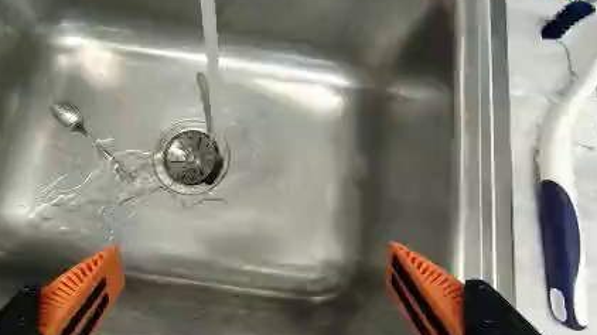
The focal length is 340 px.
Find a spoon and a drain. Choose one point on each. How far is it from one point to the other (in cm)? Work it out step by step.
Spoon: pixel (64, 110), depth ≈ 49.5 cm
Drain: pixel (190, 160), depth ≈ 51.1 cm
Gap across the image ≈ 19.6 cm
Depth gap = 51.1 - 49.5 = 1.6 cm
Straight-line distance = sqrt(gap across the image^2 + depth gap^2) = sqrt(19.6^2 + 1.6^2) = 19.7 cm
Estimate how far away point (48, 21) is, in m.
0.48
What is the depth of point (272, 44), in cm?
49.7
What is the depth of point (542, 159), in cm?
29.5
